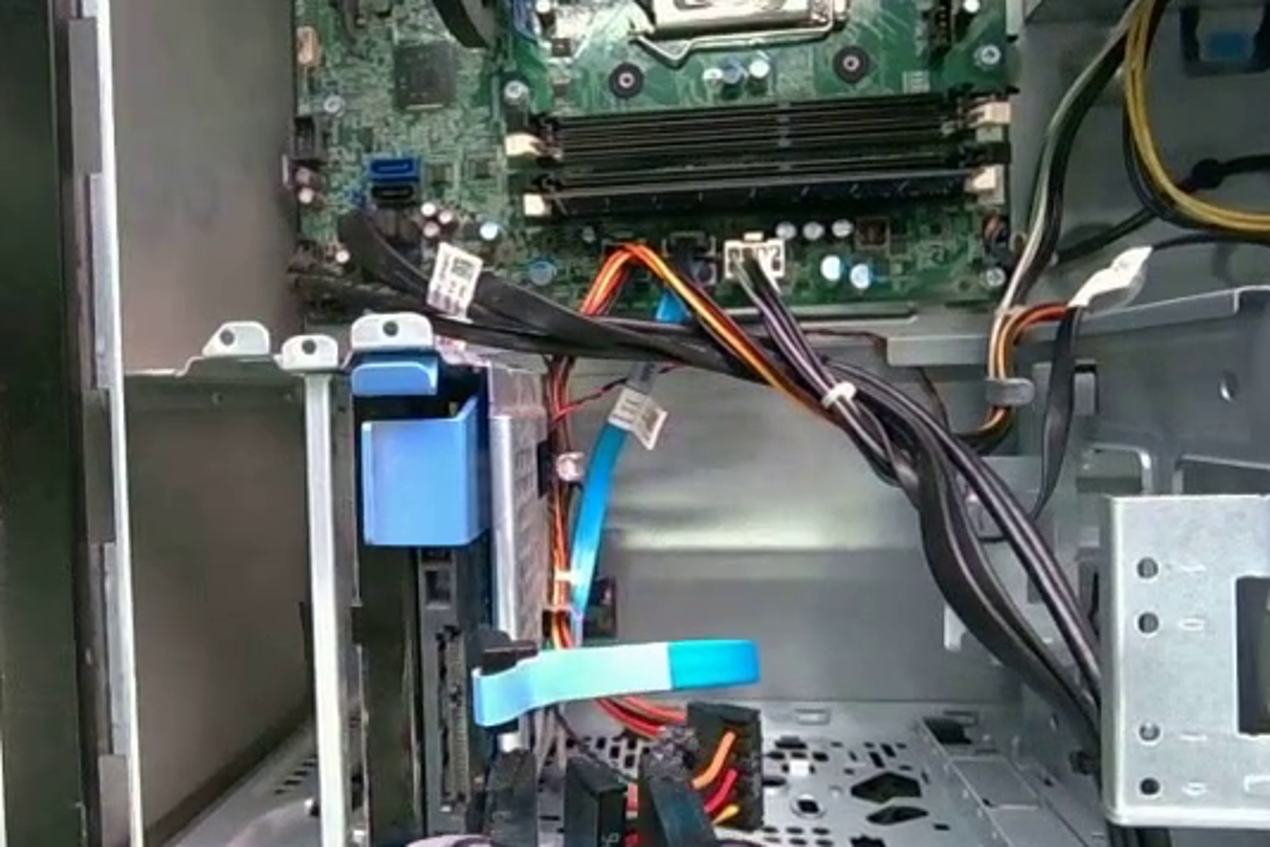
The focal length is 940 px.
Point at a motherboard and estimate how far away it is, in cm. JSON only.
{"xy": [719, 53], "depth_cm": 32.0}
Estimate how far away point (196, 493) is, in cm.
27.1
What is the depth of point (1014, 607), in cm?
21.3
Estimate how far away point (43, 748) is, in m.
0.19
